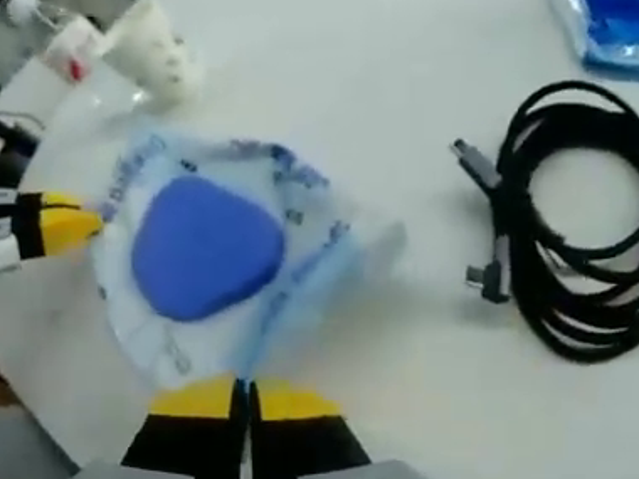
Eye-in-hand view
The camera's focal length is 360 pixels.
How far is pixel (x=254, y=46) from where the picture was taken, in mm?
About 264 millimeters.
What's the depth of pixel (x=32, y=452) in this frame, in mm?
About 167 millimeters.
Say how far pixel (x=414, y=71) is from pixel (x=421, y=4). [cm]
About 7.5 centimeters.
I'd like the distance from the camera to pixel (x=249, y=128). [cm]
About 22.1 centimeters.
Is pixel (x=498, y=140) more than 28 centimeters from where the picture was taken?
No.
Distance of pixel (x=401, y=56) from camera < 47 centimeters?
Yes.
